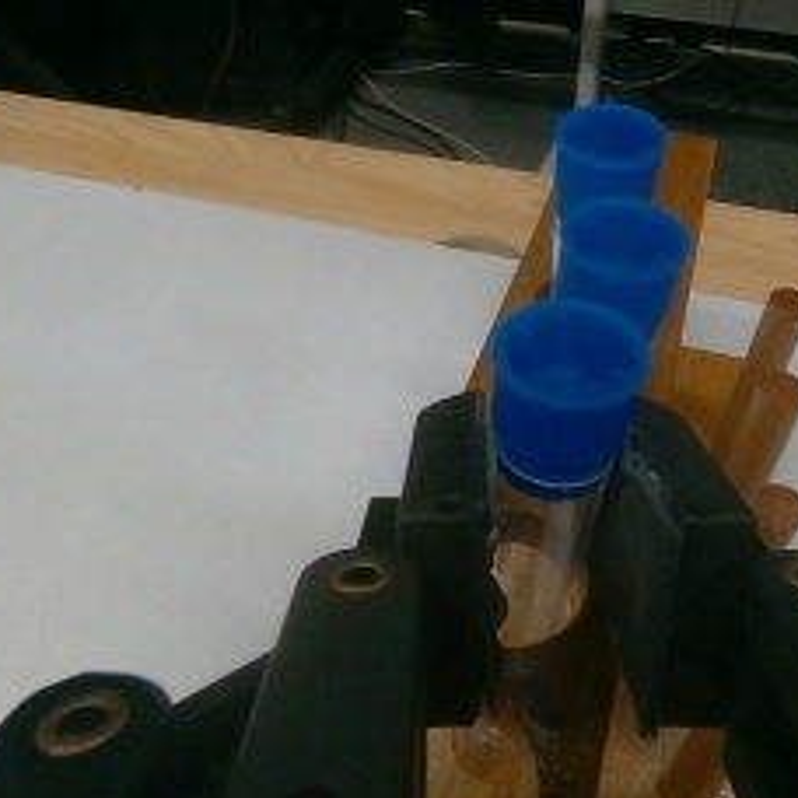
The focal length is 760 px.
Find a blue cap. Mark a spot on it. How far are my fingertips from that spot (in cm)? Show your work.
Where the fingertips would meet: at (527, 463), depth ~ 11.2 cm
Blue cap: at (568, 348), depth ~ 7.5 cm
Forward = object depth - fingertip depth = 7.5 - 11.2 = -3.7 cm
Right of the fingertips ~ 0.1 cm
Down from the fingertips ~ -1.3 cm
Total distance = sqrt(forward**2 + right**2 + down**2) = sqrt((-3.7)**2 + 0.1**2 + (-1.3)**2) = 3.9 cm
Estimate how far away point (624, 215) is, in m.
0.081
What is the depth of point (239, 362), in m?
0.264
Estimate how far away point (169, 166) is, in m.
0.395
